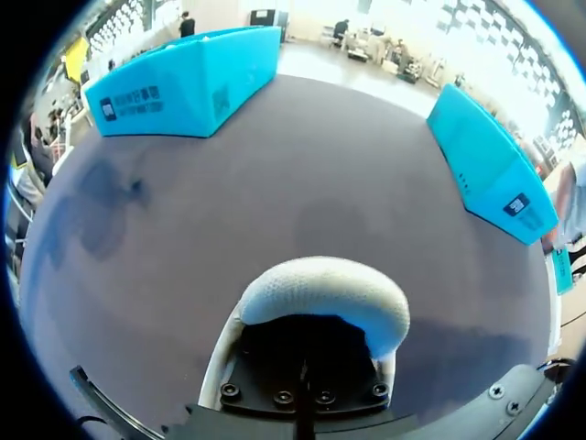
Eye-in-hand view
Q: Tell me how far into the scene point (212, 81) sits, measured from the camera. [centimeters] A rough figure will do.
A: Approximately 17 centimeters.
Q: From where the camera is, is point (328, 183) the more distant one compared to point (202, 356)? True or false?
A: True.
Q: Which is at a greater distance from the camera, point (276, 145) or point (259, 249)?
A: Point (276, 145).
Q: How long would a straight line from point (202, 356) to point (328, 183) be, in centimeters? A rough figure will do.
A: Approximately 21 centimeters.
